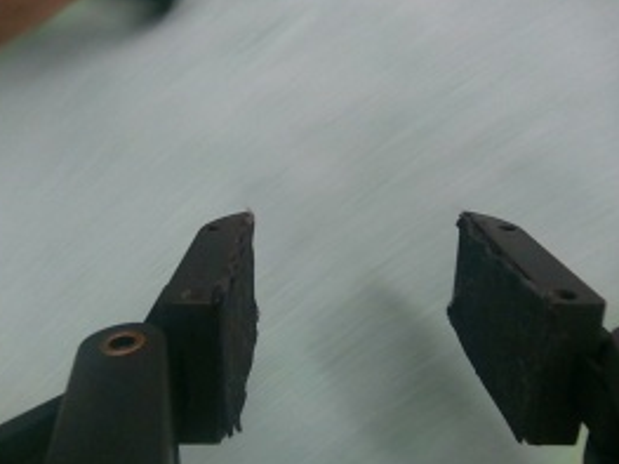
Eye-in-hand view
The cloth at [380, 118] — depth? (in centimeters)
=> ~16cm
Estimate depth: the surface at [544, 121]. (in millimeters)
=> ~155mm
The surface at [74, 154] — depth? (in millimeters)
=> ~173mm
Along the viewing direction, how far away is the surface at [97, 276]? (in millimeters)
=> ~145mm
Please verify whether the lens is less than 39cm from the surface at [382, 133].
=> yes
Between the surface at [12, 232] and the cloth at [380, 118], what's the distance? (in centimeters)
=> ~12cm
